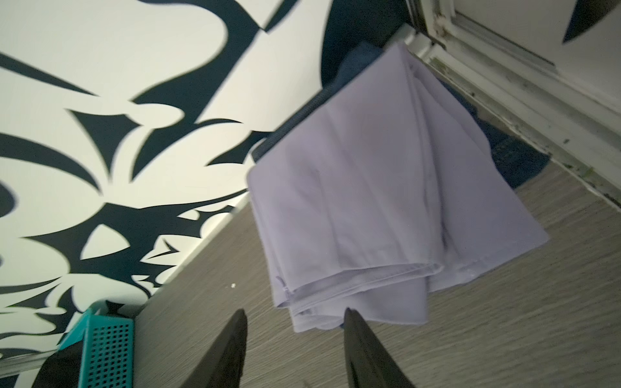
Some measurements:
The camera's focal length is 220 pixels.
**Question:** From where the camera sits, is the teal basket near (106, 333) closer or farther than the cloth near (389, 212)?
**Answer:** farther

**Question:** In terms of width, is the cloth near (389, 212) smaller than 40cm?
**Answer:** yes

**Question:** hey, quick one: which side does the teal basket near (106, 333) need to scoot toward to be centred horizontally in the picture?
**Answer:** right

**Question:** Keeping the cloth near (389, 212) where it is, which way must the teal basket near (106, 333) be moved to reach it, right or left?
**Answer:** right

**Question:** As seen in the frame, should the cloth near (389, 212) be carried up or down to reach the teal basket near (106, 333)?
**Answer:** down

